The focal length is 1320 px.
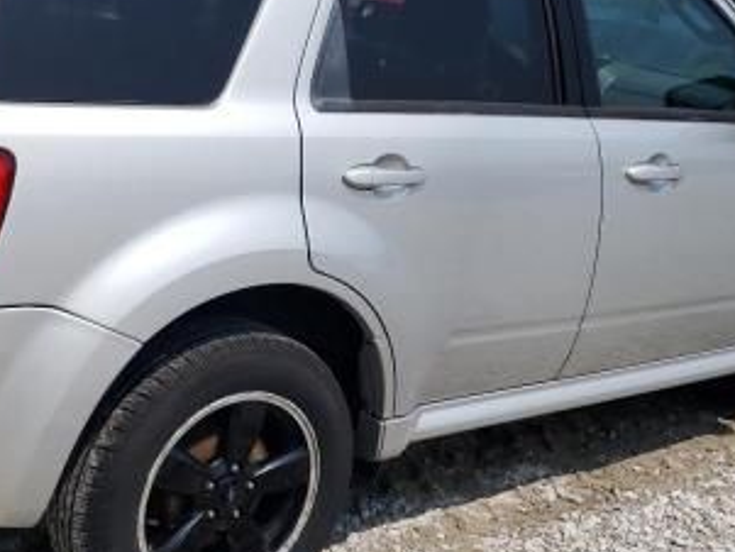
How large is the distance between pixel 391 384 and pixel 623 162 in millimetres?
970

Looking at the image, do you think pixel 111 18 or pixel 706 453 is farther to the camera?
pixel 706 453

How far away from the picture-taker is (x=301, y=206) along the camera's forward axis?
10.1ft

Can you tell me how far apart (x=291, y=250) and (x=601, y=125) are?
1171 mm

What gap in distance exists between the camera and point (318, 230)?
3.11 metres

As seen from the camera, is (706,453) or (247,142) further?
(706,453)

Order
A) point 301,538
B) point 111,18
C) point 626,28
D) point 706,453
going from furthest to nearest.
1. point 706,453
2. point 626,28
3. point 301,538
4. point 111,18

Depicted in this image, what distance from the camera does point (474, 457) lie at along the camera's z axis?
4.51 meters

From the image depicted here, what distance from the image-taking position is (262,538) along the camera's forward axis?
130 inches

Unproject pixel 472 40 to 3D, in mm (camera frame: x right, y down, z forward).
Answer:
(278, -627, 3525)

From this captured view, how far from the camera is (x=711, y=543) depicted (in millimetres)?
4137

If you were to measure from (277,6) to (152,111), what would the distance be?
0.43 m

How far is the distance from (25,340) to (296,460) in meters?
0.85

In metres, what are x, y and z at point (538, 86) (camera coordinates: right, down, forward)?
(0.47, -0.52, 3.67)

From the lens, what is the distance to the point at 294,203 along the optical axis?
3.06 metres

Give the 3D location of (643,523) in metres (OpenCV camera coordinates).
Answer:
(0.86, 0.77, 4.21)

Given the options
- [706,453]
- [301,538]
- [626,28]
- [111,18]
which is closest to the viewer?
[111,18]

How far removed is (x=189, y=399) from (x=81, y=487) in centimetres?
31

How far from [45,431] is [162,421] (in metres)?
0.28

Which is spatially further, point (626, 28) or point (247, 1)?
point (626, 28)

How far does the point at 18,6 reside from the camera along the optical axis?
8.80 ft

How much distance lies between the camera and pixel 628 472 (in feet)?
15.0

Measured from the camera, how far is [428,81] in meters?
3.41
